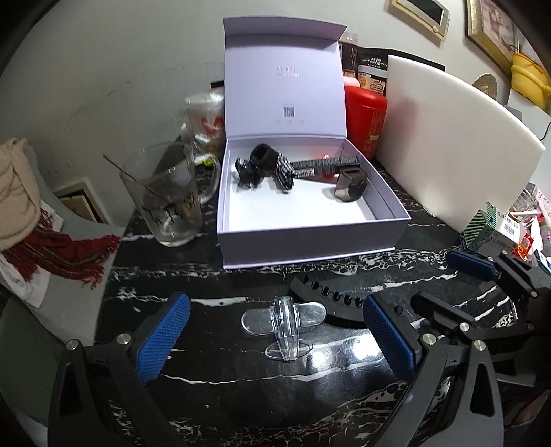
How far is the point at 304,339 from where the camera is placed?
184 millimetres

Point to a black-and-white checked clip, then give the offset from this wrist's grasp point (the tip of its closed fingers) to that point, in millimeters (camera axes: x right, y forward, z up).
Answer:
[285, 174], offset (16, 180, 123)

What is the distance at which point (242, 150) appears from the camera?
0.357 meters

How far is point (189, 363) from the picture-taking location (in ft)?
0.529

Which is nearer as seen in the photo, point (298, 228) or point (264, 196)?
point (298, 228)

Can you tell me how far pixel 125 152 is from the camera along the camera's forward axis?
53.1 centimetres

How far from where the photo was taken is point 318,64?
0.302 m

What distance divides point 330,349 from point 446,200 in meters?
0.321

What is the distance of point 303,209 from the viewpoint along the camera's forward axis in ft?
0.987

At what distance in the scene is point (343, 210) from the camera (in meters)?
0.303

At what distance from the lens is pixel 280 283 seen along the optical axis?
225 mm

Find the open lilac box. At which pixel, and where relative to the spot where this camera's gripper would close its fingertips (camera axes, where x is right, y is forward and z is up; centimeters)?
[310, 237], offset (3.7, 8.4, 3.0)

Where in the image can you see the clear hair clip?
[284,325]

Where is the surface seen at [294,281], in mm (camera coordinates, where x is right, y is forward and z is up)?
(20, 208, -49)

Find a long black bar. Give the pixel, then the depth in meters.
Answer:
(325, 165), 0.323 meters

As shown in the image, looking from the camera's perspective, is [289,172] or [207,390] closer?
[207,390]

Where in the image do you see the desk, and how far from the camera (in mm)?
[241,375], 159 mm

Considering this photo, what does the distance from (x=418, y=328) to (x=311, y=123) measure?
36.1 cm

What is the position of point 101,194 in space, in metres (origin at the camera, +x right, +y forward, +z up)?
(-0.688, 0.622, 0.154)

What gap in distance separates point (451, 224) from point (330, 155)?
0.274 metres

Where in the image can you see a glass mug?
(165, 199)

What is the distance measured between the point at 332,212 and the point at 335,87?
25.0cm

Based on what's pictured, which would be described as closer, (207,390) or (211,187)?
(207,390)
